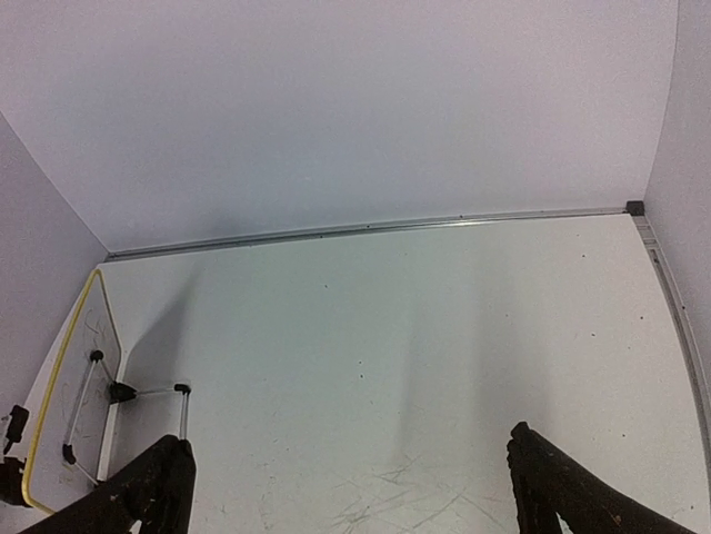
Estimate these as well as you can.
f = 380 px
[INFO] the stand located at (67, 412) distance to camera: 33.4 cm.
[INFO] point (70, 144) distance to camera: 60.5 cm.
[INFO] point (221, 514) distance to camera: 36.2 cm.
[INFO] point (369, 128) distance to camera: 50.3 cm.
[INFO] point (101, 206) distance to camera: 73.2 cm.
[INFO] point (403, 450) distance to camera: 36.7 cm.
